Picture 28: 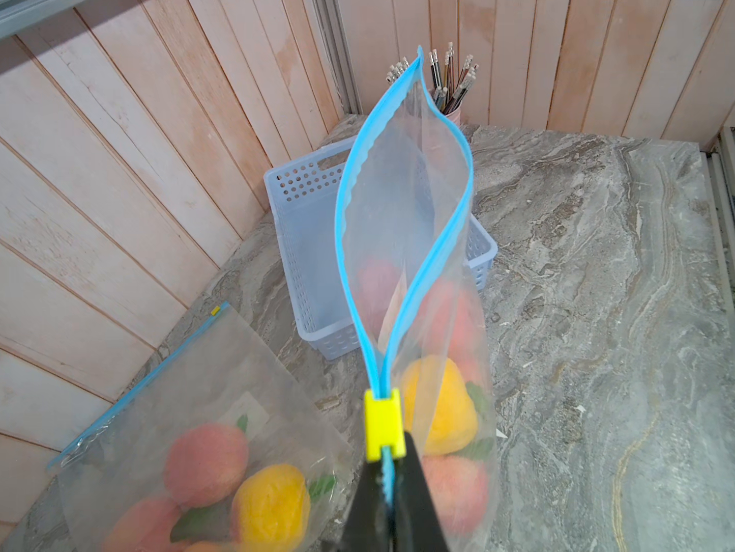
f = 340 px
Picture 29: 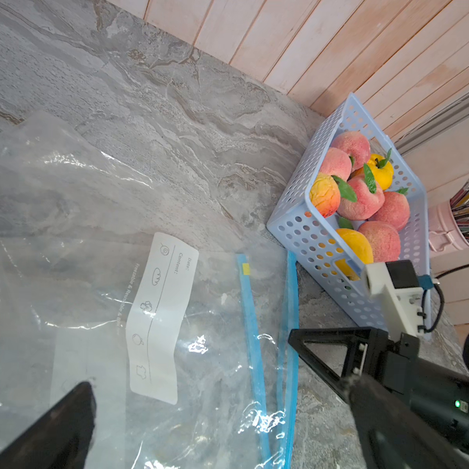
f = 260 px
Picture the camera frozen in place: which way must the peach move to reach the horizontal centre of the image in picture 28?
right

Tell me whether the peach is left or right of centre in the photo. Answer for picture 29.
right

